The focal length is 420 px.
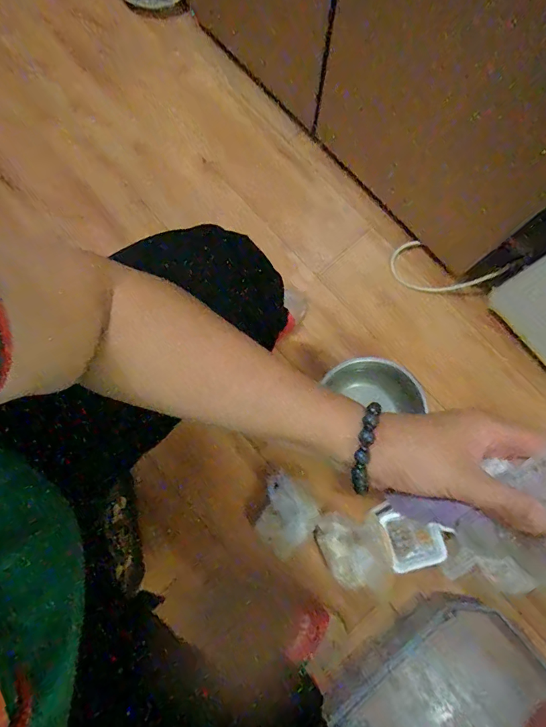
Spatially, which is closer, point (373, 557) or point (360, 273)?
point (373, 557)

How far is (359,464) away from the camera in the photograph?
0.272m

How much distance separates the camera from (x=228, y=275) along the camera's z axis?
0.432m

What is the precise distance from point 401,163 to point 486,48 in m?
0.206

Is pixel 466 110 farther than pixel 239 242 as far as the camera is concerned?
Yes

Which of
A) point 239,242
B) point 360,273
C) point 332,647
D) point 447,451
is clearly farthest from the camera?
point 360,273

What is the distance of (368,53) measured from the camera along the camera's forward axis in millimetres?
688

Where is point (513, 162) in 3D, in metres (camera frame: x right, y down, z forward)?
(0.426, -0.355, 0.735)

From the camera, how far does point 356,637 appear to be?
749 mm

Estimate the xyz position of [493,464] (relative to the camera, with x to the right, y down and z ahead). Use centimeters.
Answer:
(14.5, 6.6, 27.3)

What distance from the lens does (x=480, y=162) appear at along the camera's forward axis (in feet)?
2.491

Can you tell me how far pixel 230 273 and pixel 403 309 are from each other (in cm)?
56.8

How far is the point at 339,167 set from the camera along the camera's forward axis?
837mm

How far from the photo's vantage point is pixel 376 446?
10.70 inches

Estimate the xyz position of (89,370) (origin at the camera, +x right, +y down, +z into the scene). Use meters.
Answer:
(-0.130, 0.005, 0.295)

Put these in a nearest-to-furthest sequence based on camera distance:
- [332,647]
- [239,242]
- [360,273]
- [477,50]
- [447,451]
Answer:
[447,451]
[239,242]
[477,50]
[332,647]
[360,273]

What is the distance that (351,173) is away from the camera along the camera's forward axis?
2.754ft

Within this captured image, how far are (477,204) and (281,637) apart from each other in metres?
0.847

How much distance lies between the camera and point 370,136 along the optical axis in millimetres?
788

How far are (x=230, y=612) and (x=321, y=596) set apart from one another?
0.533 ft

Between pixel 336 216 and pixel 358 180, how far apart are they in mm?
82

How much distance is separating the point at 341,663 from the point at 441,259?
2.546 ft

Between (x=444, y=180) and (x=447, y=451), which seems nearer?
(x=447, y=451)
